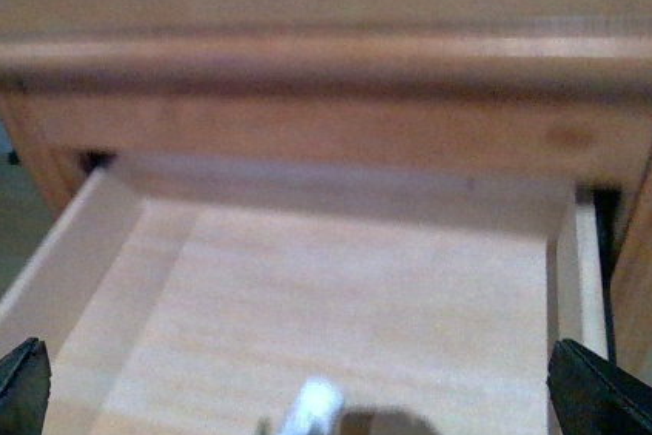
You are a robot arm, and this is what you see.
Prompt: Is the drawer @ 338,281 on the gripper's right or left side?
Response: right

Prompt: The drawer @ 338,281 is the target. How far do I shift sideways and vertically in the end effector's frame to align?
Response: right: 5.4 cm, down: 17.3 cm

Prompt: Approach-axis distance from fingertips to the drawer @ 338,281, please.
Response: around 26.7 cm

